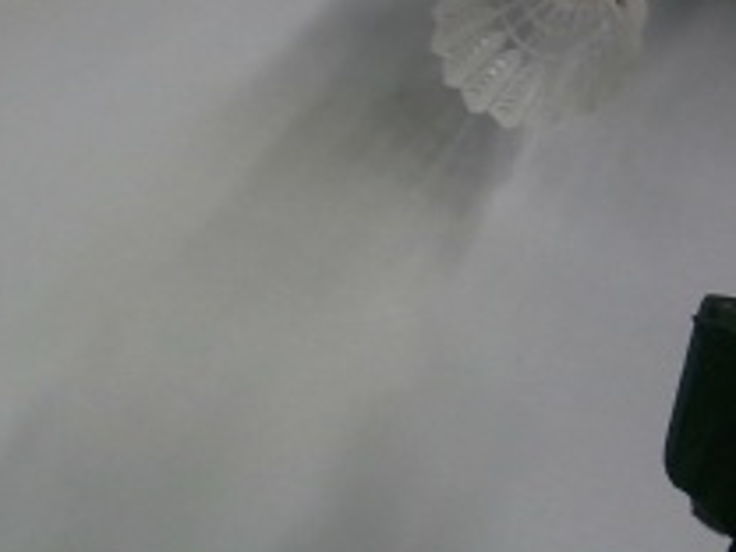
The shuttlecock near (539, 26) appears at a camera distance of 10.8 in.
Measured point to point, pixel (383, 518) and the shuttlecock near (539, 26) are 6.7 in apart.
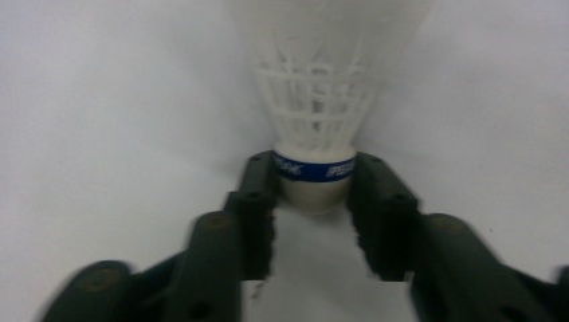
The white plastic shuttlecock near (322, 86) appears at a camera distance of 2.5 in.
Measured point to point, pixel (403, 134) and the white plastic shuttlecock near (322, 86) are 2.2 in apart.
